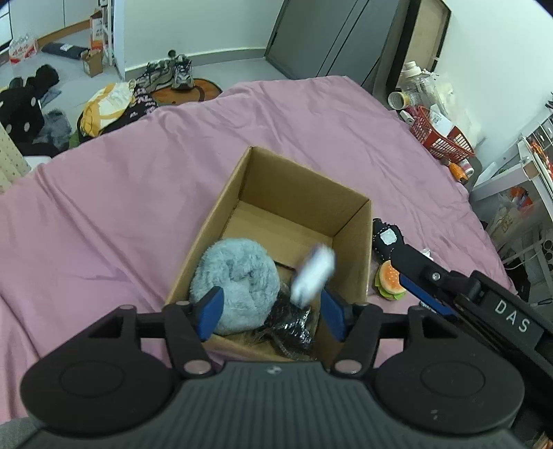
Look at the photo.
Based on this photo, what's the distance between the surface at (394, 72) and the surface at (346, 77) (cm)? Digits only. 18.1
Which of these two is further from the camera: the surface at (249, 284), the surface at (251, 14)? surface at (251, 14)
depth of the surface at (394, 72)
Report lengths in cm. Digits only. 61.1
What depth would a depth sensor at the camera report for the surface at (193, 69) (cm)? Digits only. 114.7
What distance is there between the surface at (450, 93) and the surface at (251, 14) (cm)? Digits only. 109.5
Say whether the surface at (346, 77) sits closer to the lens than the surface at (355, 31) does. yes
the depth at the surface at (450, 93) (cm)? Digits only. 68.7
